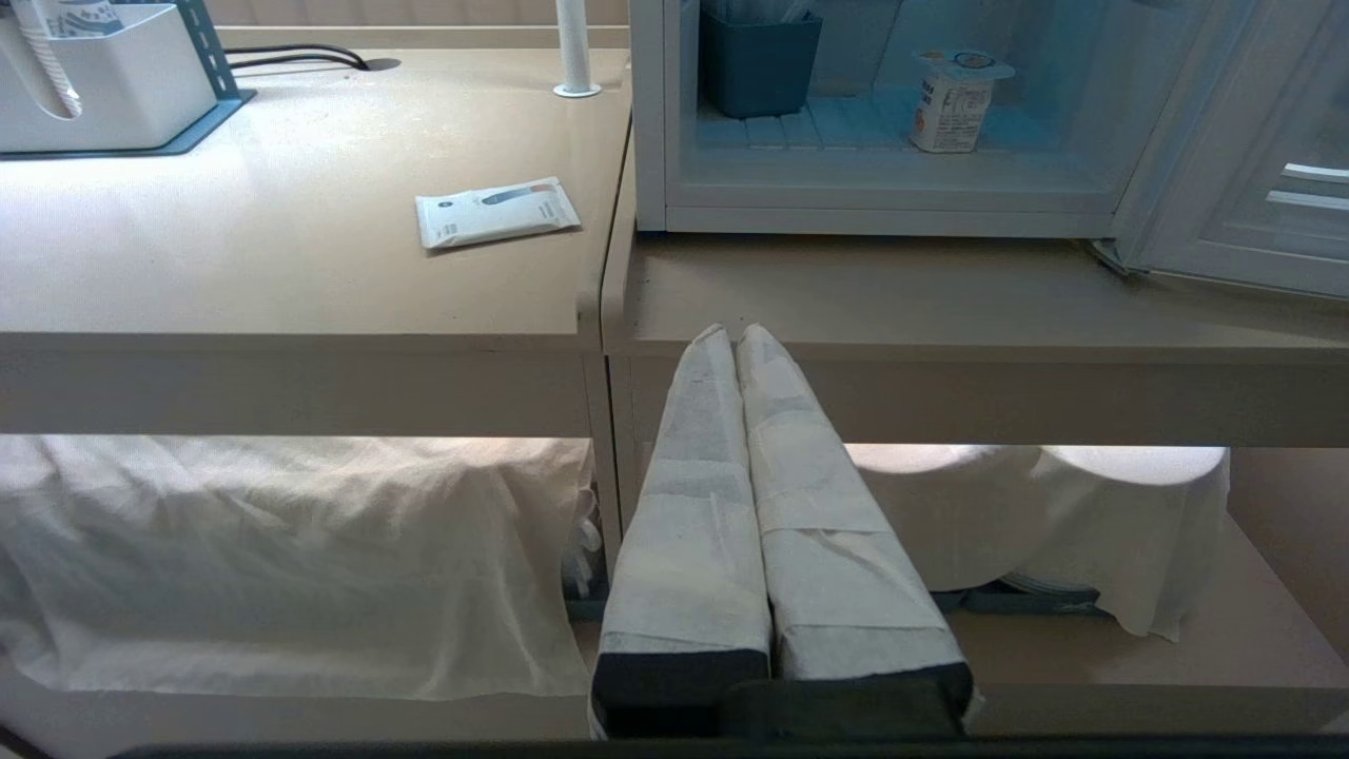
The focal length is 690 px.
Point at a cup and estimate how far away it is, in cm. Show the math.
Location: (953, 97)
Edge pixels: (957, 152), (967, 52)
Apparent size = √((967 − 957)² + (152 − 52)²) = 100 px
True size ≈ 7.2 cm
Depth = focal length × true size ÷ apparent size = 690 × 7.2 ÷ 100 = 49.7 cm
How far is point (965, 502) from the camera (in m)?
0.73
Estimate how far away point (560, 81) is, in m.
0.85
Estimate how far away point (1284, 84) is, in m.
0.39
